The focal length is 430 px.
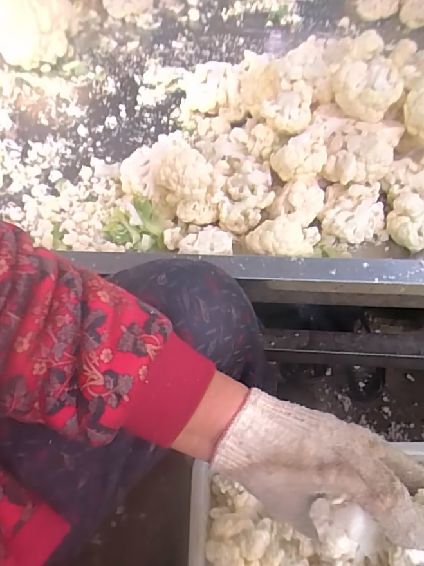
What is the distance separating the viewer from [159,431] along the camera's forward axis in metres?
0.304

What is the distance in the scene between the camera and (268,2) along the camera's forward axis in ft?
3.409

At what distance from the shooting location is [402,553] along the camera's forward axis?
24.7 cm

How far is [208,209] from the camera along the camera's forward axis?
1.847ft

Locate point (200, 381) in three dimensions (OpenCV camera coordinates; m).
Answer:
(-0.008, 0.072, 0.311)

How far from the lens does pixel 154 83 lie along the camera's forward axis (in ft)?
2.635

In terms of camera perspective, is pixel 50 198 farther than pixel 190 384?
Yes

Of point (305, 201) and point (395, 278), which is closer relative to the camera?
point (395, 278)

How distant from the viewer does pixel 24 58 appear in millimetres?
852

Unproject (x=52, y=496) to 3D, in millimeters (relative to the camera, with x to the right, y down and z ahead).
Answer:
(-132, 177, 349)

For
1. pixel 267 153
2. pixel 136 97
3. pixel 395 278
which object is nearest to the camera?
pixel 395 278

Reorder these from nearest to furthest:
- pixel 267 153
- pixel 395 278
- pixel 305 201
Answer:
pixel 395 278 → pixel 305 201 → pixel 267 153

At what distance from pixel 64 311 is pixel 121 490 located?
20.1 cm

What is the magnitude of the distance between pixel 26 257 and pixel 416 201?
1.444 ft

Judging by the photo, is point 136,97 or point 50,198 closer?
point 50,198

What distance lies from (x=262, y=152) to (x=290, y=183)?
0.261 ft

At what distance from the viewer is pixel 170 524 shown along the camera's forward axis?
0.721 meters

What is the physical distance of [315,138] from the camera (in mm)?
545

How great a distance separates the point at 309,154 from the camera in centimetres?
53.9

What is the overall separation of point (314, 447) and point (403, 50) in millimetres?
598

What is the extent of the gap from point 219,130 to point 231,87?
7.6 centimetres

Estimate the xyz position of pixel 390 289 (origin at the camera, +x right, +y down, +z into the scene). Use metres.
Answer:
(0.186, 0.007, 0.439)

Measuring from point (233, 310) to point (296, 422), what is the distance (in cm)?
12.3
